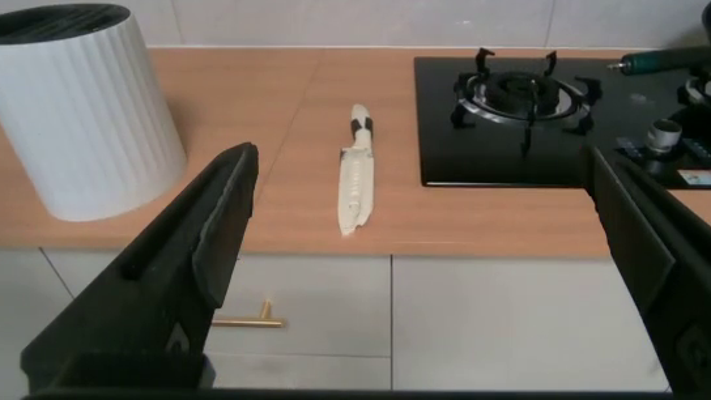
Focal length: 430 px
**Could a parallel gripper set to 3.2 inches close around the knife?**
yep

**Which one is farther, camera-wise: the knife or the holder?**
the knife

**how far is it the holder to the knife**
approx. 11.4 inches

